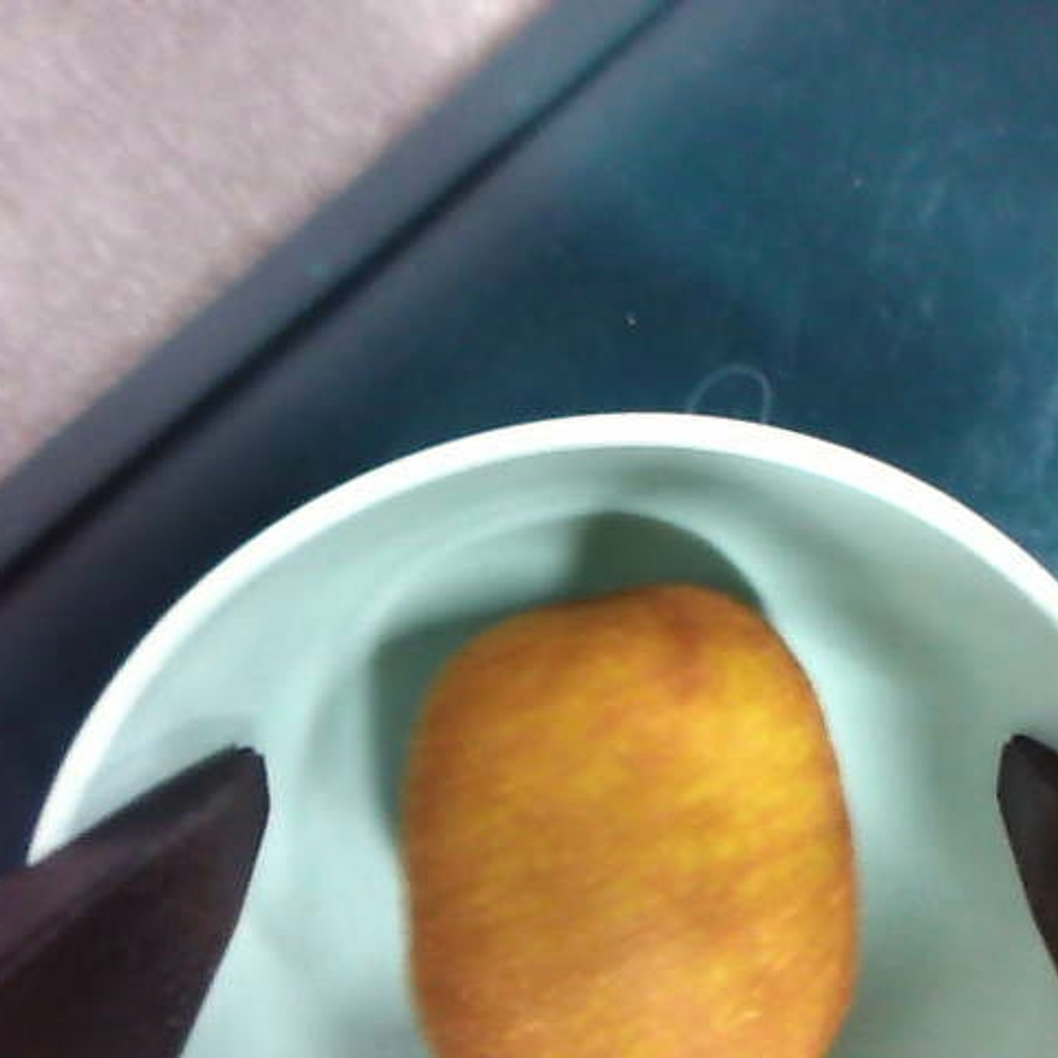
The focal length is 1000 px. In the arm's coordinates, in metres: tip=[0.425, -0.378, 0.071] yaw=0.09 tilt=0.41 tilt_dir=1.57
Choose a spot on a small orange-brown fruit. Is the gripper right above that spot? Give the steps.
Small orange-brown fruit: at (629, 836)
Where the gripper would land: (646, 770)
Offset right in the picture ≈ -0.002 m
Offset up in the picture ≈ -0.005 m
Picture right, in the arm's axes = (cos(yaw), sin(yaw)) = (cos(0.09), sin(0.09)) = (0.996, 0.090)
Picture up, in the arm's axes = (-sin(yaw), cos(yaw)) = (-0.090, 0.996)
Move = offset right * picture right + offset up * picture up = -0.002 * (0.996, 0.090) + (-0.005) * (-0.090, 0.996) = (-0.002, -0.005) m
Target = tip + move = (0.425, -0.378) + (-0.002, -0.005) = (0.423, -0.383) m
Length of the move = sqrt((-0.002)^2 + (-0.005)^2) = 0.005 m
Lined up (within 0.02 m)? 0.005 < 0.02, so yes
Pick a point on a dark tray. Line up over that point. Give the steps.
Dark tray: at (997, 243)
Where the gripper would land: (646, 770)
Offset right in the picture ≈ 0.059 m
Offset up in the picture ≈ 0.077 m
Picture right, in the arm's axes = (cos(yaw), sin(yaw)) = (cos(0.09), sin(0.09)) = (0.996, 0.090)
Picture up, in the arm's axes = (-sin(yaw), cos(yaw)) = (-0.090, 0.996)
Move = offset right * picture right + offset up * picture up = 0.059 * (0.996, 0.090) + 0.077 * (-0.090, 0.996) = (0.052, 0.082) m
Target = tip + move = (0.425, -0.378) + (0.052, 0.082) = (0.477, -0.296) m
Length of the move = sqrt(0.052^2 + 0.082^2) = 0.097 m
Lined up to begin with (within 0.02 m)? 0.097 >= 0.02, so no
